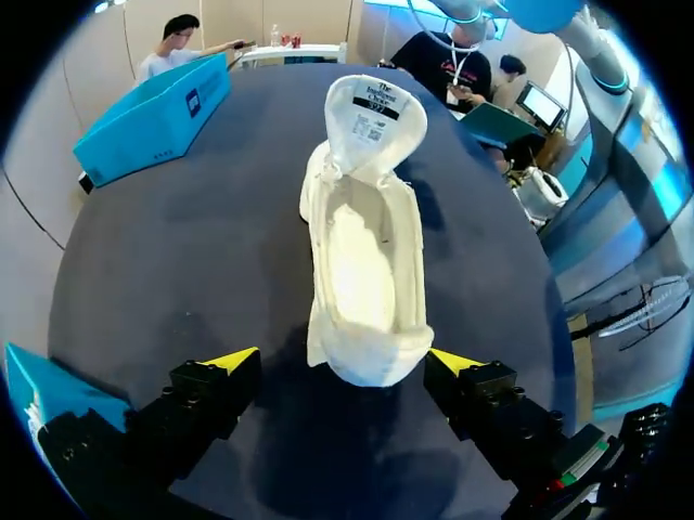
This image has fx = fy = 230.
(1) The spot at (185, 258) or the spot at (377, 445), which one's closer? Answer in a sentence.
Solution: Between the spot at (377, 445) and the spot at (185, 258), the lens is nearest to the spot at (377, 445).
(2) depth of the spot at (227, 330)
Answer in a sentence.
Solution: Along the camera's viewing axis, the spot at (227, 330) is 20.1 cm out.
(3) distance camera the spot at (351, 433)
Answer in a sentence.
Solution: The spot at (351, 433) has a depth from the camera of 17.1 cm.
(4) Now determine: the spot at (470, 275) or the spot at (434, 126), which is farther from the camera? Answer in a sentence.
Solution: Between the spot at (470, 275) and the spot at (434, 126), the more distant from the lens is the spot at (434, 126).
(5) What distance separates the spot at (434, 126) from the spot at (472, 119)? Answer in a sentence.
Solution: The spot at (434, 126) and the spot at (472, 119) sit about 44.8 cm from each other.
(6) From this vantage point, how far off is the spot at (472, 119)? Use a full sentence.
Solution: The distance from the camera to the spot at (472, 119) comes out to 66.6 cm.
